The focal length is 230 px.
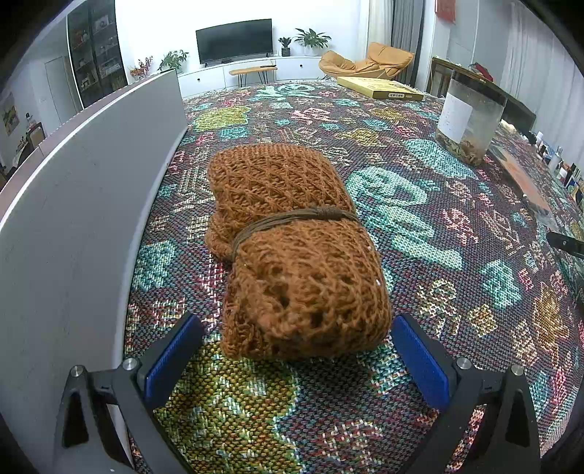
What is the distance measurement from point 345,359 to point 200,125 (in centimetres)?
34.8

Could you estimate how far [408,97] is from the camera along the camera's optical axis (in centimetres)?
39.6

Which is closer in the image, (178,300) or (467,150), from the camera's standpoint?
(178,300)

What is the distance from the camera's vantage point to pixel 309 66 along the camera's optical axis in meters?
2.03

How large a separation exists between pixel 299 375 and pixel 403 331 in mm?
55

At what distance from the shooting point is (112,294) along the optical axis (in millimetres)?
105

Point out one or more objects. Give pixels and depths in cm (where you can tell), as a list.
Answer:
- jar (471, 120)
- yellow flat box (380, 89): 36.7 cm
- patterned tablecloth (456, 233): 15.5 cm
- grey panel (84, 204)

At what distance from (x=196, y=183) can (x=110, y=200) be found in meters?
0.09

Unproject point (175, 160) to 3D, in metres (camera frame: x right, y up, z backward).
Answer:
(-0.140, 0.105, -0.222)

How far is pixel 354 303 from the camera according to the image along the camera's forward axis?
0.07m

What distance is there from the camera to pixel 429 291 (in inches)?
4.94

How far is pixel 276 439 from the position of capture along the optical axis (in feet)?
0.26

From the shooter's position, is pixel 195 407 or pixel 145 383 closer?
pixel 145 383

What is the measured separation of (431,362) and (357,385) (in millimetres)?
44

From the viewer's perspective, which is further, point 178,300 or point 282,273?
point 178,300

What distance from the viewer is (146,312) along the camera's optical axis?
4.63 inches

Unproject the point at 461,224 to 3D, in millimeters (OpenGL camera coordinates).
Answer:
(150, 24, -162)

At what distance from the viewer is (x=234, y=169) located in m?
0.09
